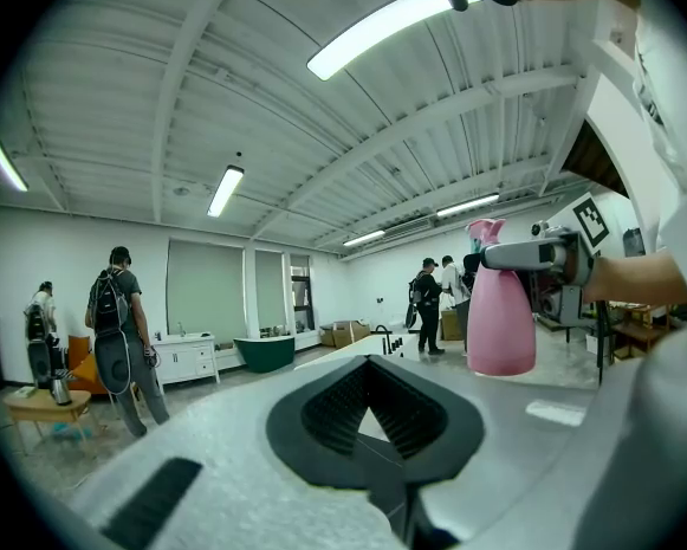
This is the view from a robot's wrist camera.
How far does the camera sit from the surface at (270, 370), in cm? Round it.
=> The camera is 302 cm from the surface at (270, 370).
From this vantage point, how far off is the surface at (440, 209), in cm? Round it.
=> Looks like 305 cm.
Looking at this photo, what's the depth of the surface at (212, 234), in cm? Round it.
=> Estimated at 337 cm.
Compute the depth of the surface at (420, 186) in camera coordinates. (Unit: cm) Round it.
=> 278 cm, roughly.
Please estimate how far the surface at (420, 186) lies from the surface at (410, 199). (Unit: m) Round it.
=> That's roughly 0.41 m.
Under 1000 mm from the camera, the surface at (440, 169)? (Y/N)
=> N
